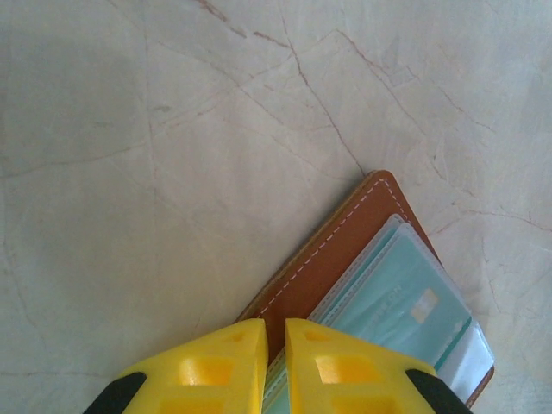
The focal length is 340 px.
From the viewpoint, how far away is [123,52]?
6.2cm

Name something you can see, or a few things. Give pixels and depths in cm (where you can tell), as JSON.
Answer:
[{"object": "wallet", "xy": [315, 263], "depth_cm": 9.2}, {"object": "clear pocket", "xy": [470, 363]}, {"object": "worktop", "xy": [173, 129], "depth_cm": 7.0}]

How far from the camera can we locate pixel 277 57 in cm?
7.8

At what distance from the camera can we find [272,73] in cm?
7.9

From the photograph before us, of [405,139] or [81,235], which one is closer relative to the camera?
[81,235]

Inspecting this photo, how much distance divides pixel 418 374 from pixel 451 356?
81mm

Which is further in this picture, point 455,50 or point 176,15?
point 455,50

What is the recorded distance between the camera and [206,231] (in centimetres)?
8.0

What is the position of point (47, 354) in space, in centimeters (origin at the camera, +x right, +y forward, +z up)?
(-4.6, 6.8, -3.0)

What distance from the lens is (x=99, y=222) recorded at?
2.64 inches

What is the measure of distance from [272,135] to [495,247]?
0.451 ft

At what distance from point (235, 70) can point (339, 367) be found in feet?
0.22

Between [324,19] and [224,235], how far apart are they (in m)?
0.06

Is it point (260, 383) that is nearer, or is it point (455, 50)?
point (260, 383)

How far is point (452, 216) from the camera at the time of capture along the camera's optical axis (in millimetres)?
134

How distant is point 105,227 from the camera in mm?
68

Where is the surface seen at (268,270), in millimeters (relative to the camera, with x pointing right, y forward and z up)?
(-1, 92, -17)

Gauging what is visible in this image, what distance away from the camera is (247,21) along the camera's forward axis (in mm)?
73
